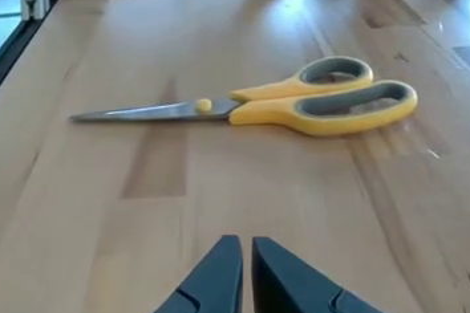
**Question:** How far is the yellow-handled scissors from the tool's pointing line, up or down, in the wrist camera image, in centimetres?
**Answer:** 1.2 up

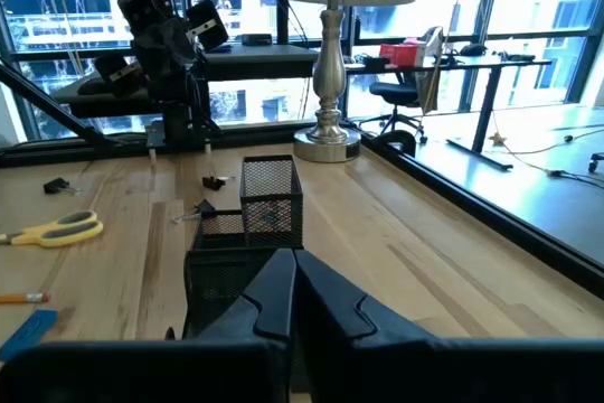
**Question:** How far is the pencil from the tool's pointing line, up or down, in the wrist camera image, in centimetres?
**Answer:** 14.6 down

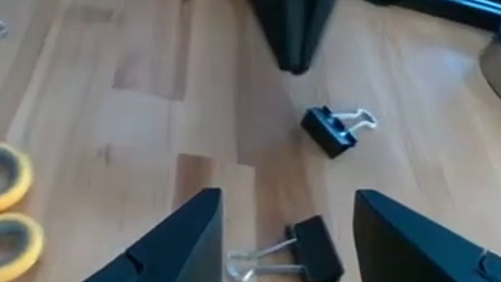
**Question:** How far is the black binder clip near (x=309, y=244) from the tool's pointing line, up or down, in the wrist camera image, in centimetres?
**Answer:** 9.0 down

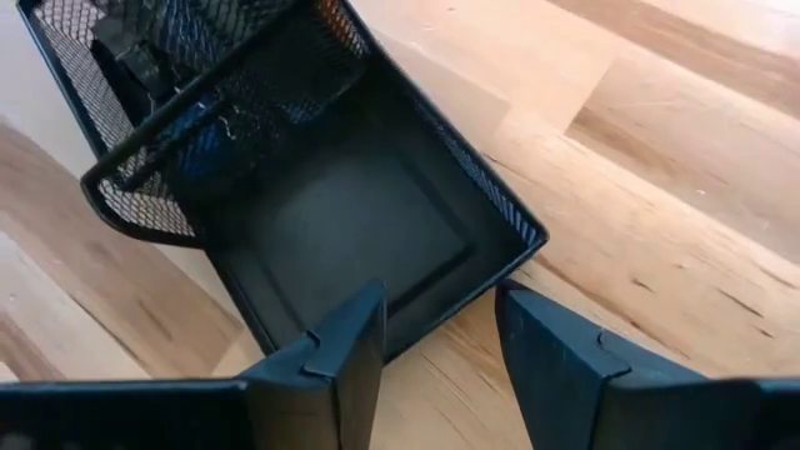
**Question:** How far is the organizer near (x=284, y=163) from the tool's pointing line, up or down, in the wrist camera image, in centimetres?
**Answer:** 2.1 up

